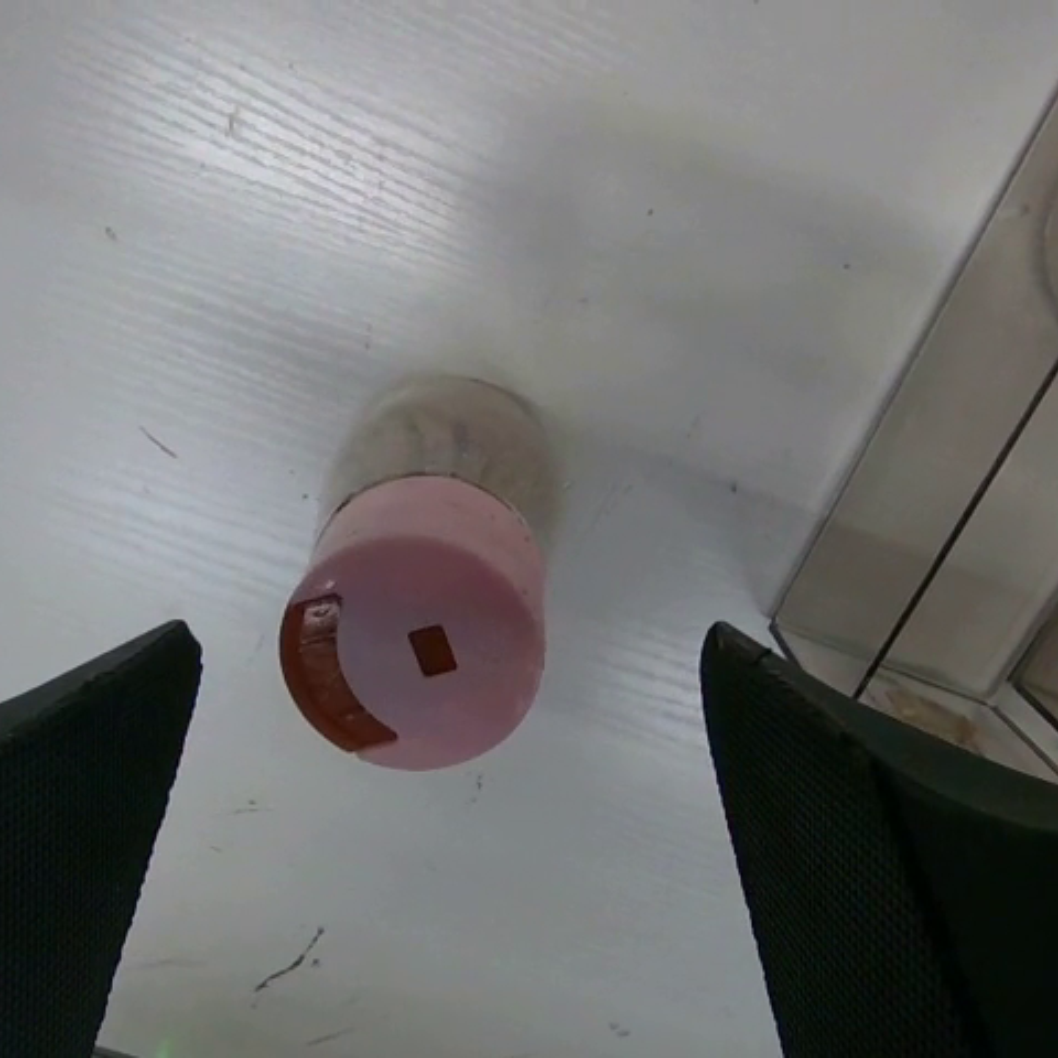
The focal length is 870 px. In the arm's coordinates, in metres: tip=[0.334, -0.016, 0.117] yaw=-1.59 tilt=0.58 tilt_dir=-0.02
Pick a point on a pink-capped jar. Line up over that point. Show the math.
Pink-capped jar: at (413, 644)
Where the gripper would land: (443, 633)
Error right in the picture: about -0.005 m
Error up in the picture: about -0.001 m
Picture right, in the arm's axes = (cos(yaw), sin(yaw)) = (cos(-1.59), sin(-1.59)) = (-0.019, -1.000)
Picture up, in the arm's axes = (-sin(yaw), cos(yaw)) = (1.000, -0.019)
Move = error right * picture right + error up * picture up = -0.005 * (-0.019, -1.000) + (-0.001) * (1.000, -0.019) = (-0.001, 0.005) m
Target = tip + move = (0.334, -0.016) + (-0.001, 0.005) = (0.333, -0.011) m
Distance to move = sqrt((-0.001)^2 + 0.005^2) = 0.005 m
Lined up before the move (within 0.02 m)? 0.005 < 0.02, so yes
